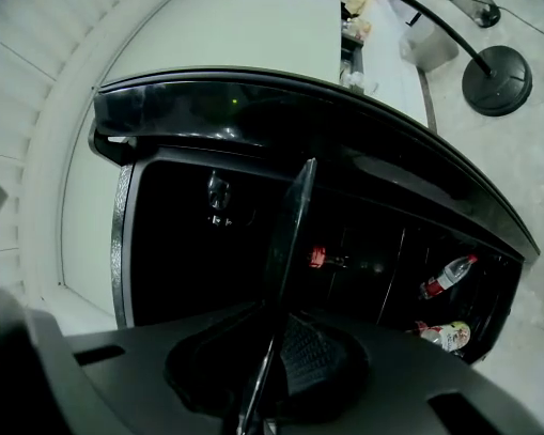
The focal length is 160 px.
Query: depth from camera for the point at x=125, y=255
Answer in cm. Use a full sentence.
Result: The image puts the point at x=125, y=255 at a depth of 13.0cm.
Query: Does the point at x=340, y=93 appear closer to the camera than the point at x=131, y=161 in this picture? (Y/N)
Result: Y
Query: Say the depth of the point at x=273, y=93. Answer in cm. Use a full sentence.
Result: From the lens, the point at x=273, y=93 is about 9.6cm away.
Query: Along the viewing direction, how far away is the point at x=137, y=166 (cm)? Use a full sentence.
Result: The distance between the lens and the point at x=137, y=166 is 13.1cm.
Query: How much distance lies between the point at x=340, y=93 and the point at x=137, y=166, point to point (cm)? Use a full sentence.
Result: The point at x=340, y=93 and the point at x=137, y=166 are 18.1cm apart.
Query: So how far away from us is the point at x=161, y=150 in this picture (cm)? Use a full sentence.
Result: From where the picture was taken, the point at x=161, y=150 is about 13.1cm away.
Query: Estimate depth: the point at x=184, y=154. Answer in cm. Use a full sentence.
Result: The point at x=184, y=154 has a depth from the camera of 13.2cm.
